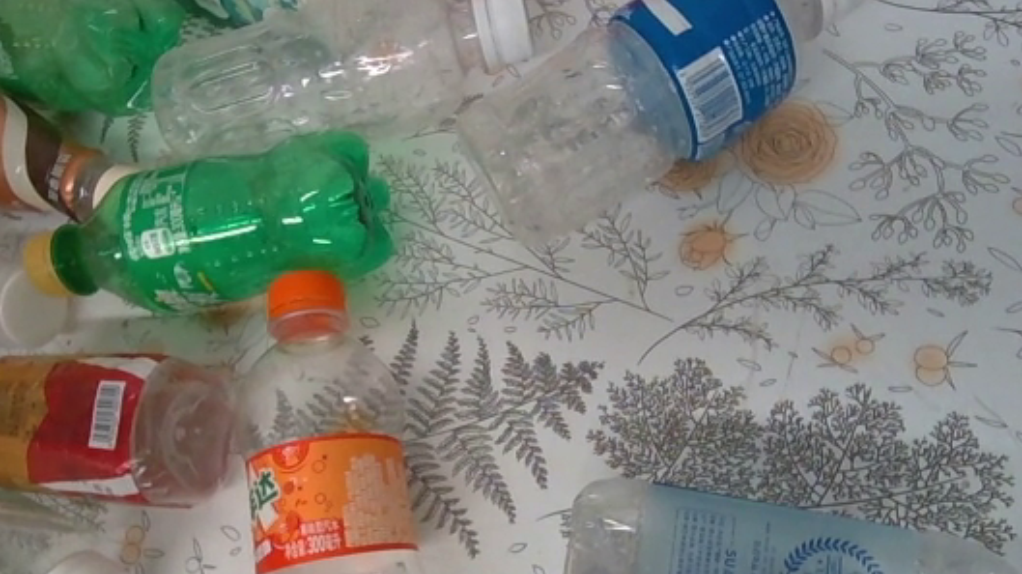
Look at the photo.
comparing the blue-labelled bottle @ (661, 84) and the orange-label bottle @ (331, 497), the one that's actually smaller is the orange-label bottle.
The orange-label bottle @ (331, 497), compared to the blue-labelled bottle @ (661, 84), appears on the left side in the image.
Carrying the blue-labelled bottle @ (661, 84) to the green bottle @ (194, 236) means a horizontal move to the left in the frame.
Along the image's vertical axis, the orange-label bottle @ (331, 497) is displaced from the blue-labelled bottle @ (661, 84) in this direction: down.
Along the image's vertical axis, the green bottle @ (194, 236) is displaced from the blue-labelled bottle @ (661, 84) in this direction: down.
